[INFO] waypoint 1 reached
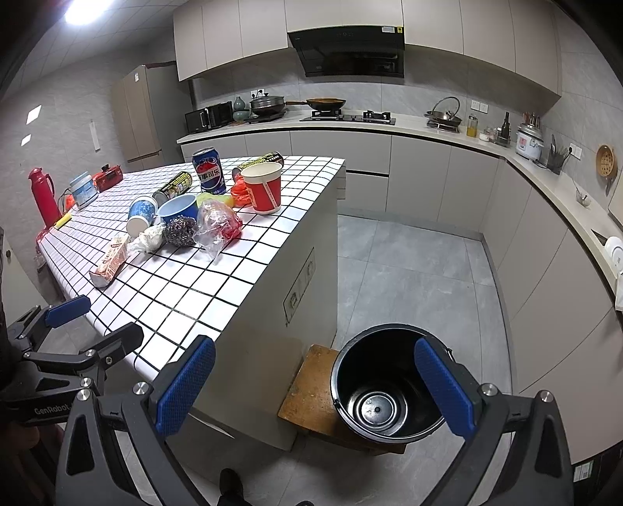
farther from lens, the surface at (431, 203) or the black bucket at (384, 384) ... The surface at (431, 203).
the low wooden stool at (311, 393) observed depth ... 58.7 centimetres.
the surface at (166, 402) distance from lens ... 6.1 centimetres.
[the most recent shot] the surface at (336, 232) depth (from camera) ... 78.3 centimetres.
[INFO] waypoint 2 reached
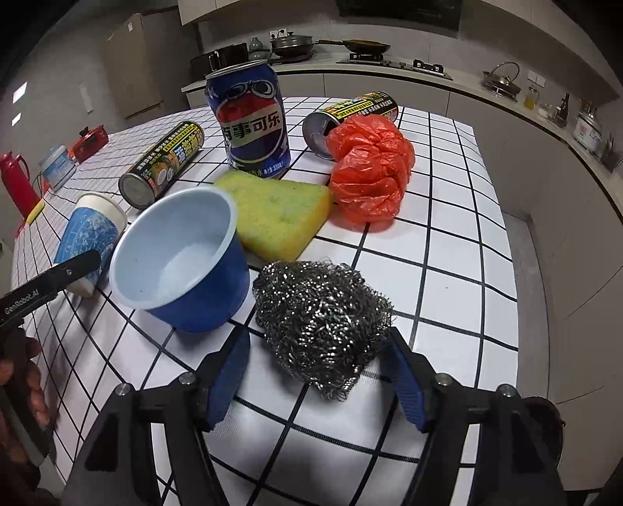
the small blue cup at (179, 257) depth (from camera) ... 15.8 centimetres.
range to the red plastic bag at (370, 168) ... 15.1 centimetres.
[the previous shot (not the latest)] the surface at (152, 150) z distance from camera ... 187.4 centimetres.
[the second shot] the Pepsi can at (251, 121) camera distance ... 15.9 centimetres.
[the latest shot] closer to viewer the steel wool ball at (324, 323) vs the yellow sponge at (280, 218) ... The steel wool ball.
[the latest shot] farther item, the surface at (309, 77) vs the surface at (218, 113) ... The surface at (309, 77).
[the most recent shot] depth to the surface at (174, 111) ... 152.6 centimetres.
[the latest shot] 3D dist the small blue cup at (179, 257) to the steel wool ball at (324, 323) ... 12.8 centimetres.
